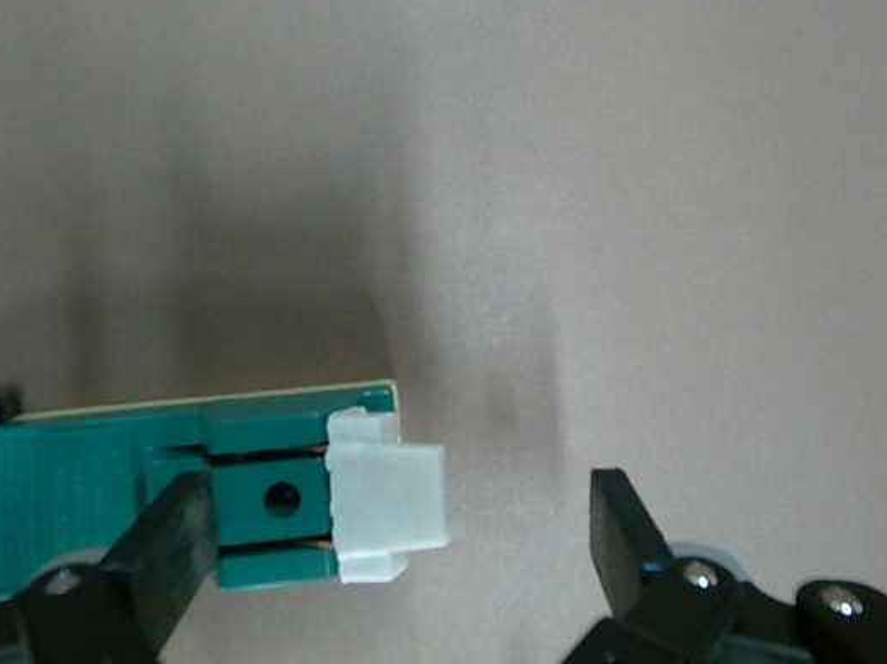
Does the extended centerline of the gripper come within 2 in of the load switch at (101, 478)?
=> no
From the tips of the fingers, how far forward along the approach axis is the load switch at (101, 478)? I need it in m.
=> Roughly 0.006 m.
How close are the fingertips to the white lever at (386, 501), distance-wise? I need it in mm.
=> Distance is 13 mm.
